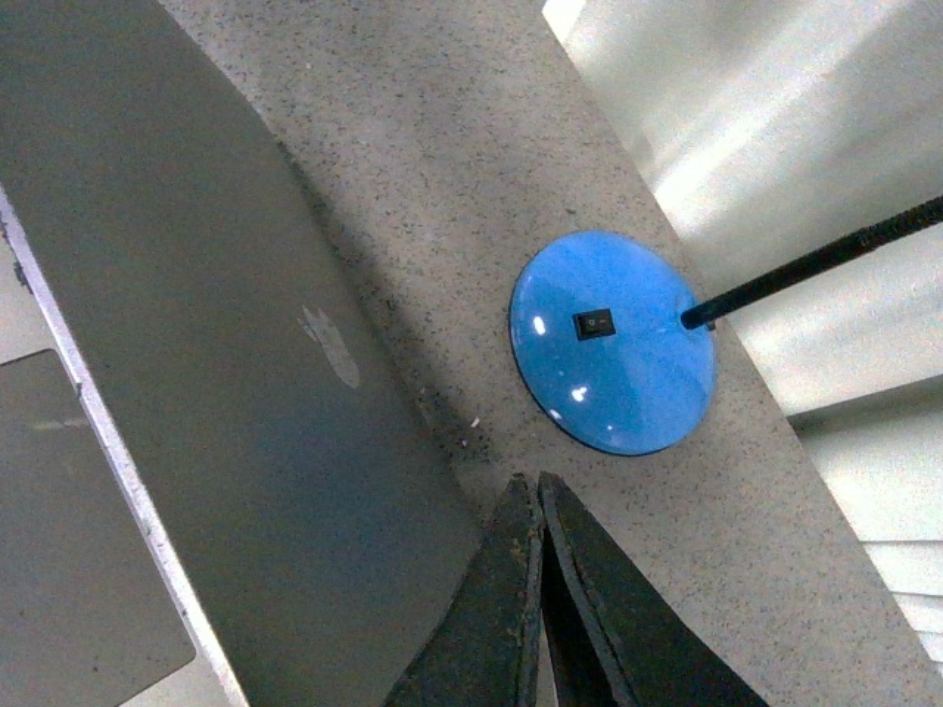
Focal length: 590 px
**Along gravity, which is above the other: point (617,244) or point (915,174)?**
point (915,174)

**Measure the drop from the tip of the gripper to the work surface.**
approx. 18.2 centimetres

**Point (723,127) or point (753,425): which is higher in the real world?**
point (723,127)

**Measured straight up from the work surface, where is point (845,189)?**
approx. 9.9 centimetres

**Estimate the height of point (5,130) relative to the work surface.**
approx. 18.5 centimetres

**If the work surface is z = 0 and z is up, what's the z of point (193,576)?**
approx. 18.5 centimetres

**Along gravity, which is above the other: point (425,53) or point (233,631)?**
point (233,631)

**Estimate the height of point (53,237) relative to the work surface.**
approx. 18.4 centimetres

